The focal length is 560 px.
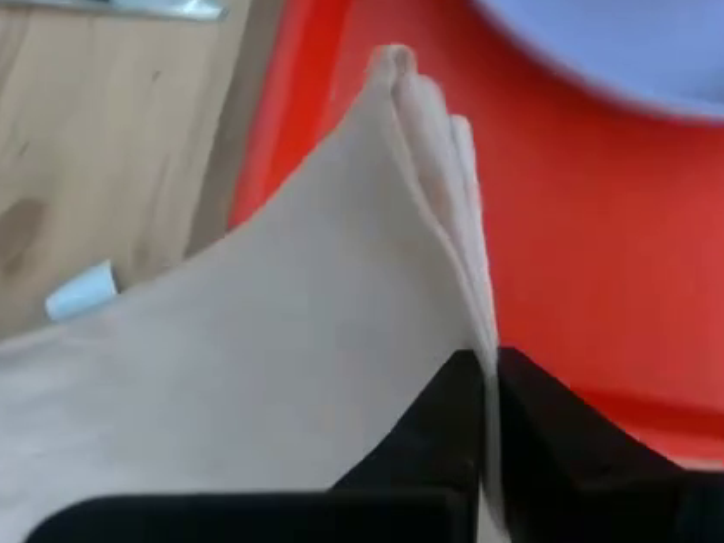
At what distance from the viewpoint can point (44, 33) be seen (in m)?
0.27

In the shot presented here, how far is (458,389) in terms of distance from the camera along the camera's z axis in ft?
0.27

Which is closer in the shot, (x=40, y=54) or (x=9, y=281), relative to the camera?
(x=9, y=281)

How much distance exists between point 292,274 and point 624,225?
0.15 metres

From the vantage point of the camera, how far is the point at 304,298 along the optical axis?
20.0 centimetres

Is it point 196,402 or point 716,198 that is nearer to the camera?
point 196,402

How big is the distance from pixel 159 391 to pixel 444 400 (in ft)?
0.53

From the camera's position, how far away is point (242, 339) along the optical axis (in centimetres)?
21.2

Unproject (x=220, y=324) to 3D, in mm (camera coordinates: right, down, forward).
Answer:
(-52, 20, 216)

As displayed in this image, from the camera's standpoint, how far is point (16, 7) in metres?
0.27

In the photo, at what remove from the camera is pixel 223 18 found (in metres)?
0.27

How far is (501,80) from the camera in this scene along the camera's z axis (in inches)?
10.06

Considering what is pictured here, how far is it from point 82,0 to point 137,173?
8.8 centimetres

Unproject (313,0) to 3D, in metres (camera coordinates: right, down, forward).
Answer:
(-0.020, -0.119, 0.251)

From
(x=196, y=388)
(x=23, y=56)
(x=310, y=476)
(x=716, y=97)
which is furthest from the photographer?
(x=23, y=56)

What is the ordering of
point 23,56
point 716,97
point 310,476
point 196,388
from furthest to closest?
point 23,56 → point 716,97 → point 196,388 → point 310,476

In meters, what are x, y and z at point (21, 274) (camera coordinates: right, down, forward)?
(-0.133, 0.001, 0.237)

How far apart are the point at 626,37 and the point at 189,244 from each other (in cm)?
22.0

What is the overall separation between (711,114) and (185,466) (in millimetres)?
244

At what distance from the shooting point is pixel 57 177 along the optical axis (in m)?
0.25

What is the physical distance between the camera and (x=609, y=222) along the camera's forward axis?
0.24m

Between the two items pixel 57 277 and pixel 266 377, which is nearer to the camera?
pixel 266 377

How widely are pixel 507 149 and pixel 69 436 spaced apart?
208 millimetres
